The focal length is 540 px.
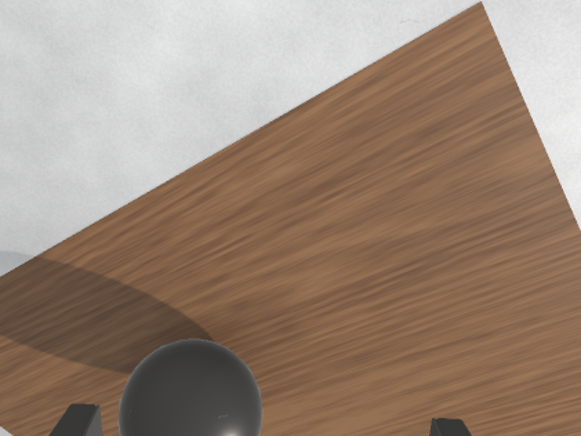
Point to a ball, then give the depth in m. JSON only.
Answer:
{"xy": [189, 415], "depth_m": 0.188}

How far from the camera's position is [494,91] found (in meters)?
0.166

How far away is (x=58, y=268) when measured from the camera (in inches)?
8.44

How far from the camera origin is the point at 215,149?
18.1 centimetres

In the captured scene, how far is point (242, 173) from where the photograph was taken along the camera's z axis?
18.6cm

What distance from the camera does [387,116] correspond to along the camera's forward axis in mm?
172

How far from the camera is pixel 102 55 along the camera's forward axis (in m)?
0.165

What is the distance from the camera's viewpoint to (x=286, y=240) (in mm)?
201

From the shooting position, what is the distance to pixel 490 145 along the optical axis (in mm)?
176
